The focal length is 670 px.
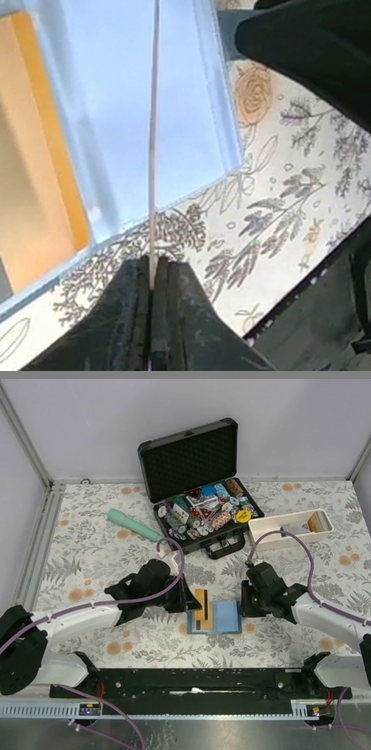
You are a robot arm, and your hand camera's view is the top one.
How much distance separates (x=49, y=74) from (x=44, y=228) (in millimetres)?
51

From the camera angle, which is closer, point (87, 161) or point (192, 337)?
point (192, 337)

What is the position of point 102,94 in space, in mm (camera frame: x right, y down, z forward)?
(-29, -32, 232)

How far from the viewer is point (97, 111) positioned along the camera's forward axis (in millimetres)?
233

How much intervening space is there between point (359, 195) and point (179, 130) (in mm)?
174

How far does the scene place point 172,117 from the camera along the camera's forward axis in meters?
0.252

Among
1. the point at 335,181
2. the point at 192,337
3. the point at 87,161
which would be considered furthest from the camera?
the point at 335,181

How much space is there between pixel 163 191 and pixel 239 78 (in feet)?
0.233

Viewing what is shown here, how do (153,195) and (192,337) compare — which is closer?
(192,337)

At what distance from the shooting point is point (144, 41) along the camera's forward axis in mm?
236

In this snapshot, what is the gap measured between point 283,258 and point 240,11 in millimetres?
139

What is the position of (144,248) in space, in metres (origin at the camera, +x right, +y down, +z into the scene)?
(-0.017, 0.026, 0.276)

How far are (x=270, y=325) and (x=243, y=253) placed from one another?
5.1cm

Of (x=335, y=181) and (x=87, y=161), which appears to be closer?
(x=87, y=161)

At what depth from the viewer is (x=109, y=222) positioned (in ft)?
0.810

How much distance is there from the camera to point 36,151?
21.6 centimetres

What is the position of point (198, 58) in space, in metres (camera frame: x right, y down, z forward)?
(0.005, -0.047, 0.251)

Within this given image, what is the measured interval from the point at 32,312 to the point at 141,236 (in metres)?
0.055

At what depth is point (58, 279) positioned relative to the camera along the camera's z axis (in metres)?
0.243

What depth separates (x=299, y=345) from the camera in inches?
14.78

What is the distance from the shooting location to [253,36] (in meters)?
0.246

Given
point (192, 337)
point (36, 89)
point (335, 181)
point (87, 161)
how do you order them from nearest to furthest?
point (192, 337) → point (36, 89) → point (87, 161) → point (335, 181)

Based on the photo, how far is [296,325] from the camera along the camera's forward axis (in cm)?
36.9
